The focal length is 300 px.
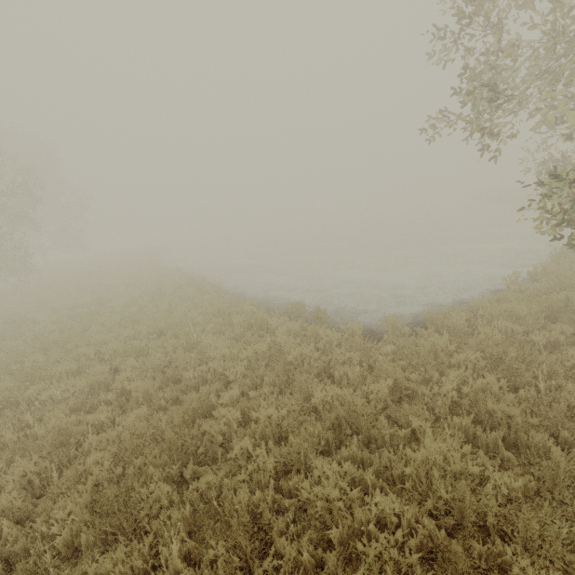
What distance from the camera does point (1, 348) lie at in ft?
33.1

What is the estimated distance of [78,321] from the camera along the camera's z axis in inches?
436

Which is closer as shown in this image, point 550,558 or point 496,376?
point 550,558

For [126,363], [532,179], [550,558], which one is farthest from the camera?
[532,179]

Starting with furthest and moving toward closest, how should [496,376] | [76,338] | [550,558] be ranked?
[76,338] > [496,376] > [550,558]

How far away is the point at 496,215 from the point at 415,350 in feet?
90.4

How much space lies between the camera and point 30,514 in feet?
12.4

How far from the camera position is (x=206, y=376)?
642cm

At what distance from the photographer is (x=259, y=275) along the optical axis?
54.9 ft

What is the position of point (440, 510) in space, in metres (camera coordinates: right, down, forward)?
(1.69, 2.46, 3.29)

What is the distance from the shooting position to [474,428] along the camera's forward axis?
434 centimetres

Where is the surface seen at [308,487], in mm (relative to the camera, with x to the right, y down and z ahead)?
(214, 2051, 3044)

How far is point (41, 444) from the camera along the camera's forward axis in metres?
4.94

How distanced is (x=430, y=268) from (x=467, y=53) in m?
8.62

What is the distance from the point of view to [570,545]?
2852 mm

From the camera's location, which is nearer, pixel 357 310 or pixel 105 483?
pixel 105 483

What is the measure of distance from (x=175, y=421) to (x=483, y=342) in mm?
5586

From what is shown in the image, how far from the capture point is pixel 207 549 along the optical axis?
3264 millimetres

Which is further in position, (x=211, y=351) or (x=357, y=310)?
(x=357, y=310)

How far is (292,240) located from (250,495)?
1188 inches

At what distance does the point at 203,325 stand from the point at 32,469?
540cm

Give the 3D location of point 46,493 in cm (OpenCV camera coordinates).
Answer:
(-325, 278, 397)
